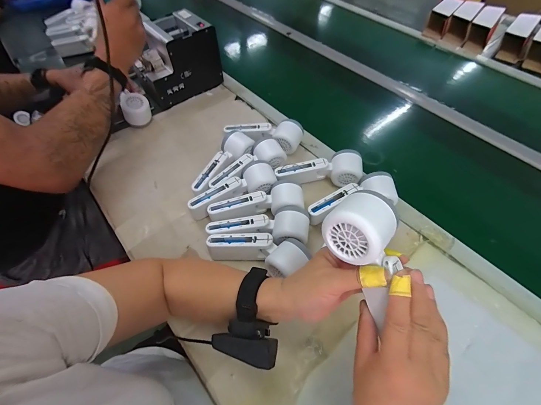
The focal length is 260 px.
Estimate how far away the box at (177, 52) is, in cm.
65.5
